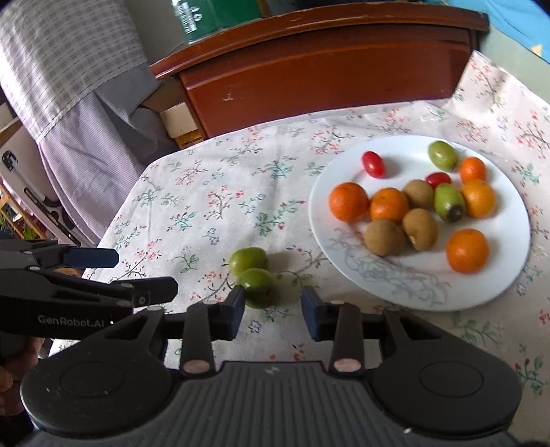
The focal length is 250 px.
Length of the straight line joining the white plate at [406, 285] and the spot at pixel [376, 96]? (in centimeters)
28.5 cm.
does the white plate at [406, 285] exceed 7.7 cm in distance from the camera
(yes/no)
Yes.
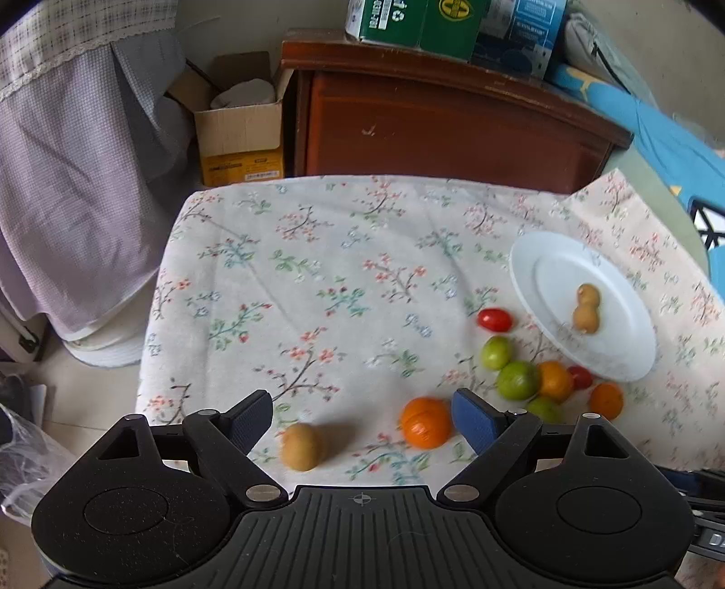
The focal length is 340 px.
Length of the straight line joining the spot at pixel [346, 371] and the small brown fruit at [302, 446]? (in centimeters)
7.1 cm.
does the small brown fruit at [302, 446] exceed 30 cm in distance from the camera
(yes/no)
No.
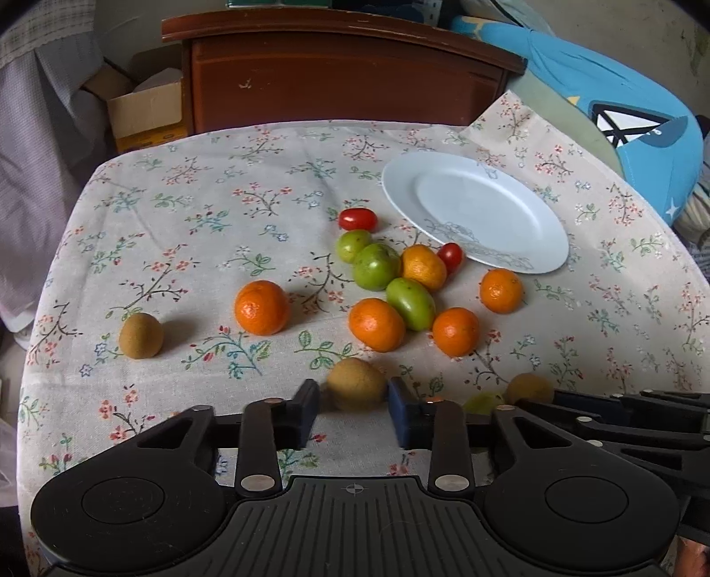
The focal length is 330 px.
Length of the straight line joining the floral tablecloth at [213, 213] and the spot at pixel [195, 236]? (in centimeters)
3.2 cm.
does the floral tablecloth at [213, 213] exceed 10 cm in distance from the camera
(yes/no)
Yes.
